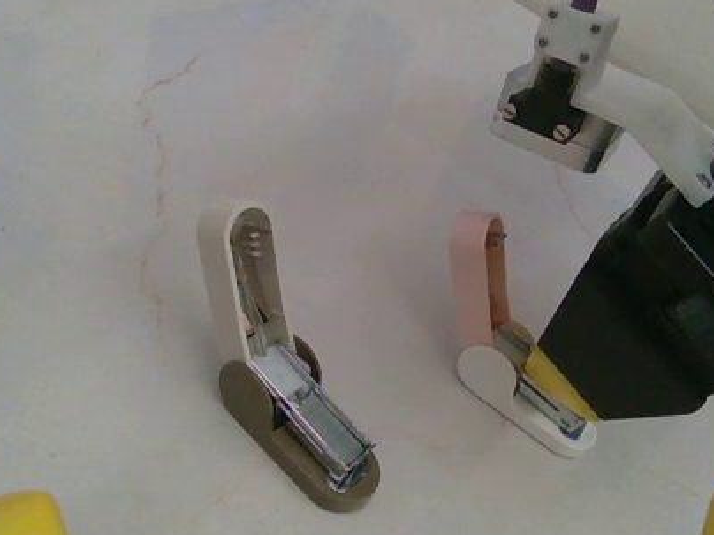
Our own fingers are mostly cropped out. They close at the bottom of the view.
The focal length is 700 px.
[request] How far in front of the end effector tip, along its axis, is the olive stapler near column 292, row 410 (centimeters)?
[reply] 12.2 centimeters
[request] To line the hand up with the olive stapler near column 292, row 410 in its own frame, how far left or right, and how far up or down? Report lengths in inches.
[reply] 1.2 inches to the left, 2.9 inches down
